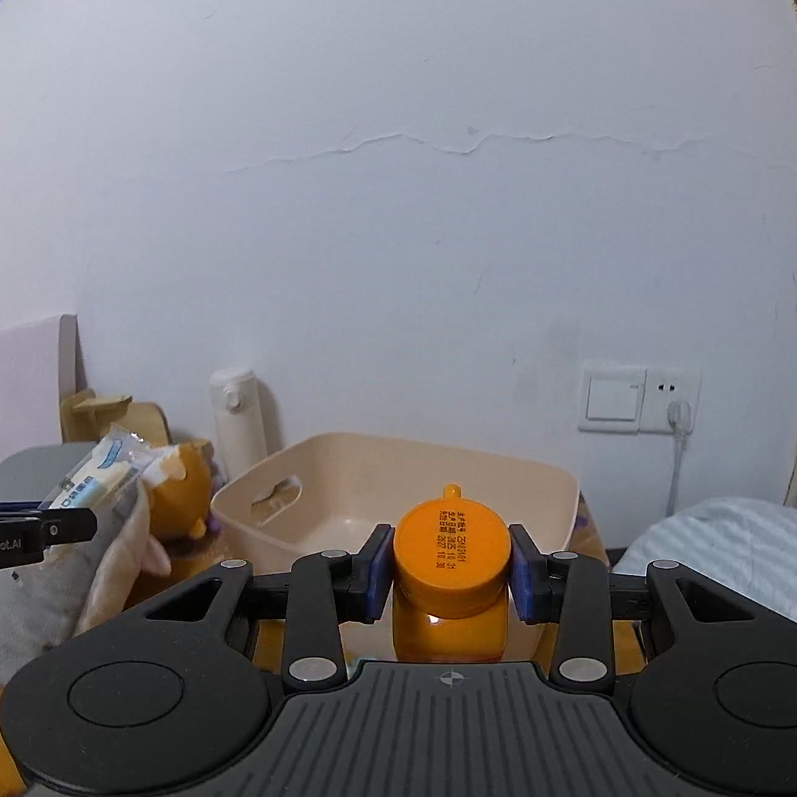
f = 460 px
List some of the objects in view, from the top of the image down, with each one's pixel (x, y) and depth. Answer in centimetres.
1. white power socket: [663, 386], 57.1 cm
2. white cylindrical bottle: [234, 394], 52.6 cm
3. white wall switch: [611, 398], 58.0 cm
4. white plug: [678, 412], 56.4 cm
5. orange plush toy: [178, 485], 46.9 cm
6. beige plastic basket: [324, 491], 52.1 cm

